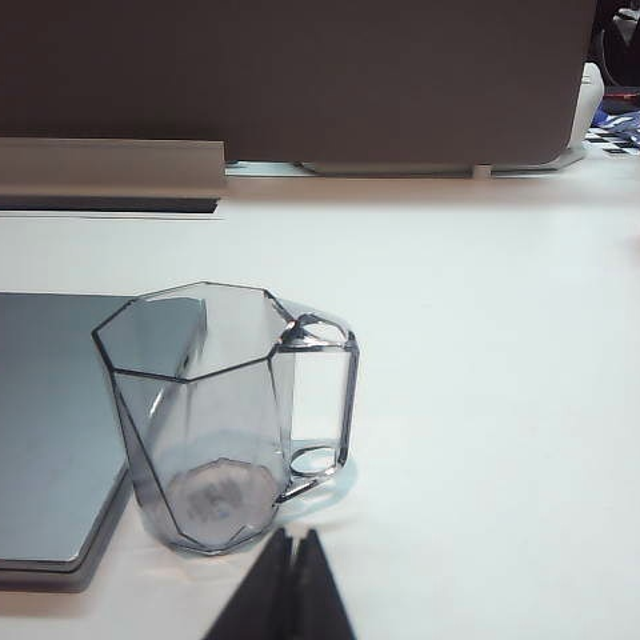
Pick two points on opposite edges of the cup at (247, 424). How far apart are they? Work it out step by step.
True size ≈ 11.8 cm
Edge pixels: (211, 282), (273, 524)
Apparent size = √((273 − 211)² + (524 − 282)²) = 250 px
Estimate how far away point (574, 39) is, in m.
0.693
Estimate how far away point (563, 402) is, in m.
0.380
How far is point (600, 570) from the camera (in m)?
0.273
